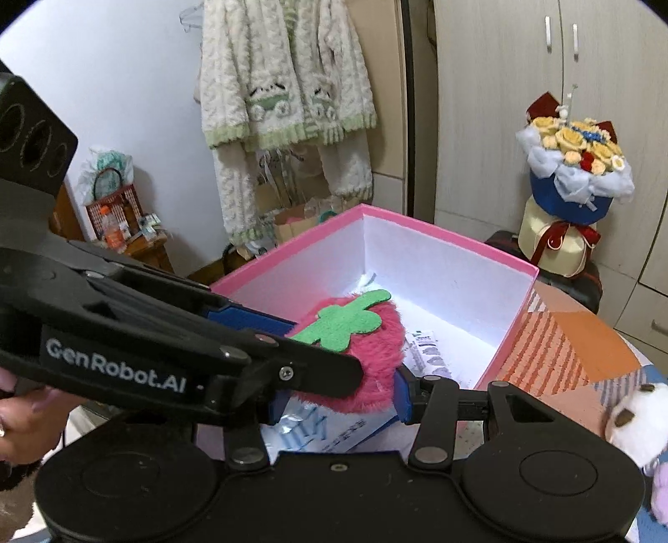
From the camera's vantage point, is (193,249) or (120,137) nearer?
(120,137)

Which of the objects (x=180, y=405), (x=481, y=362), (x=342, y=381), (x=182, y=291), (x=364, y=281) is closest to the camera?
(x=180, y=405)

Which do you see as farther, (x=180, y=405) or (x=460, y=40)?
(x=460, y=40)

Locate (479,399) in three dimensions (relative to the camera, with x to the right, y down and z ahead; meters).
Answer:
(0.045, 0.033, 0.087)

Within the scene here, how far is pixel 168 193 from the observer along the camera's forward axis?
1221 millimetres

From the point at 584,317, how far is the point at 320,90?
0.91 m

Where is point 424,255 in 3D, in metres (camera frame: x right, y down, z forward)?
(0.090, -0.040, 0.312)

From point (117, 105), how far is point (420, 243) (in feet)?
4.38

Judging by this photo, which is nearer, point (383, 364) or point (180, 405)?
point (180, 405)

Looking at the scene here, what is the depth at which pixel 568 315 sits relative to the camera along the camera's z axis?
33.5 cm

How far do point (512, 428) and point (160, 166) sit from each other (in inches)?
58.19

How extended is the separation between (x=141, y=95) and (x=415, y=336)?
1384 mm

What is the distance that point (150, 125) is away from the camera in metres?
1.01

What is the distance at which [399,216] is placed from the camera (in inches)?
12.24

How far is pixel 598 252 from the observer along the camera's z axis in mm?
644

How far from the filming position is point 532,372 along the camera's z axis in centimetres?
27.4

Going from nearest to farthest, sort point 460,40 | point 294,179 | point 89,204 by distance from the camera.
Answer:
point 460,40 → point 89,204 → point 294,179

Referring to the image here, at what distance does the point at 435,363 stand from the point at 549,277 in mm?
541

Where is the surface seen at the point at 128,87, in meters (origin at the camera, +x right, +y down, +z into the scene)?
(-0.857, -0.849, 0.842)

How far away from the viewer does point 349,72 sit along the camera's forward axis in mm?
797

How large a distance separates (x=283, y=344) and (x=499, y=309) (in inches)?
9.60

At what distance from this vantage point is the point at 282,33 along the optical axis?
63.5 centimetres

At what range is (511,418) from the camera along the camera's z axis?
66 mm
